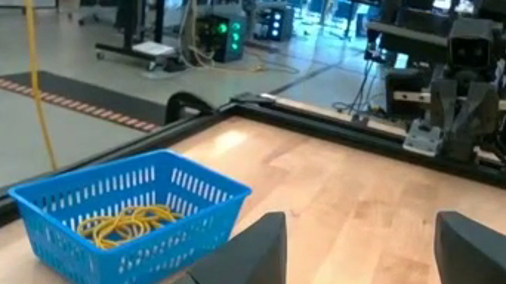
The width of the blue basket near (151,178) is 15.9 cm.
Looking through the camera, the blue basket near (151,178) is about 45.2 cm away.
